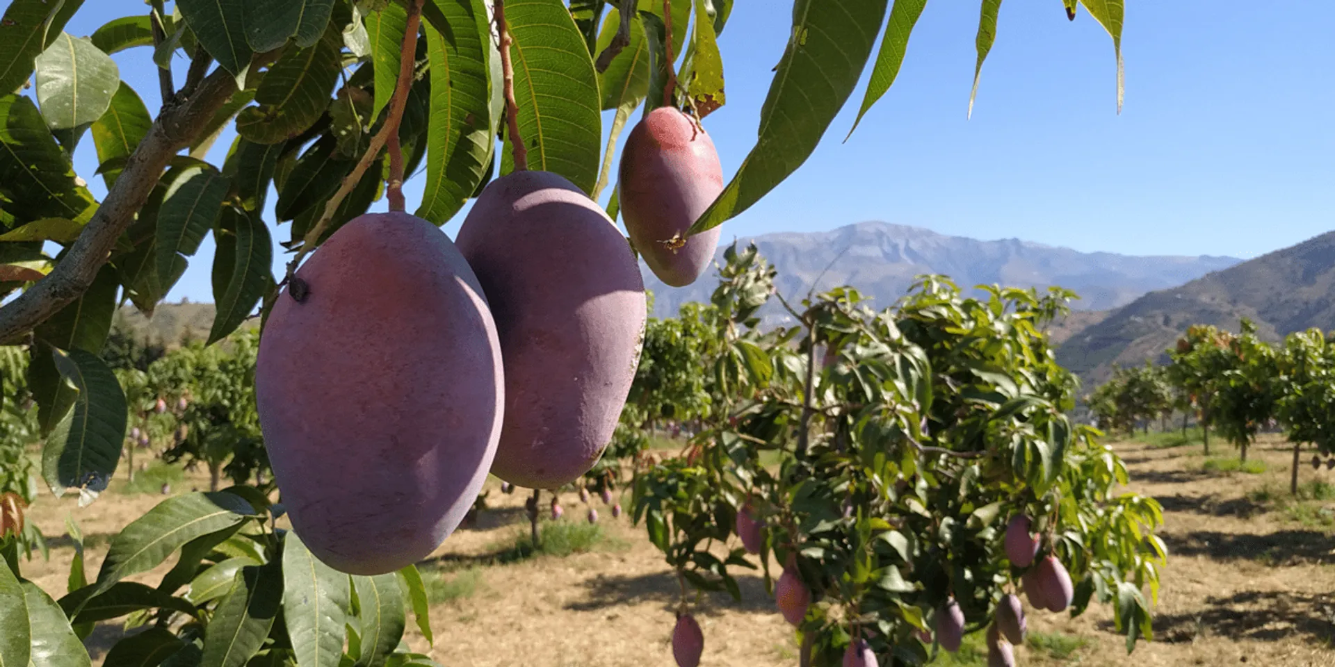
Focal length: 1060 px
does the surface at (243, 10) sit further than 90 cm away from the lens no
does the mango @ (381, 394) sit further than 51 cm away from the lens no
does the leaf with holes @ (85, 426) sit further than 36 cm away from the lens yes
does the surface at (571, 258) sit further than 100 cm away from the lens no
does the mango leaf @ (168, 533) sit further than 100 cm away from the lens no
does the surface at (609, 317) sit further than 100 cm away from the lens no
